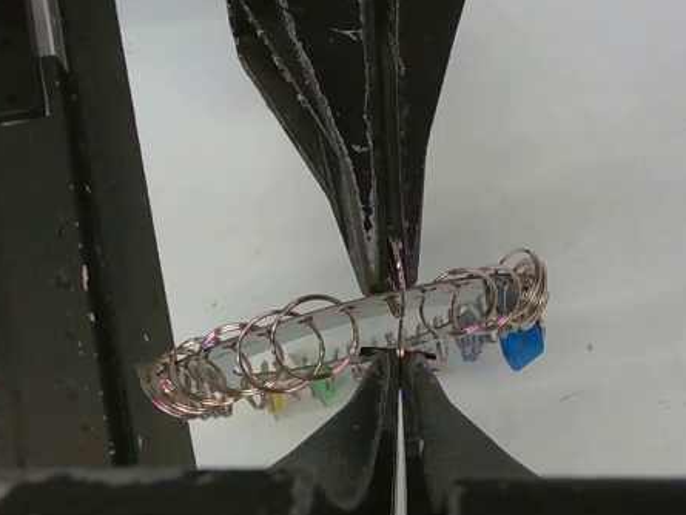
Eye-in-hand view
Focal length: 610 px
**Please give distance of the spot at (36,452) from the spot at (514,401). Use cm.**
27.6 centimetres.

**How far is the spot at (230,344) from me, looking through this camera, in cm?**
17.1 centimetres.

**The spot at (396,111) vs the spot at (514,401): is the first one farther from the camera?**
No.

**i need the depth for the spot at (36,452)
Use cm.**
34.4 centimetres.

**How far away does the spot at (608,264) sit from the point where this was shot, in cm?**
38.8 centimetres.

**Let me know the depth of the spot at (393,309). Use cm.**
16.6 centimetres.

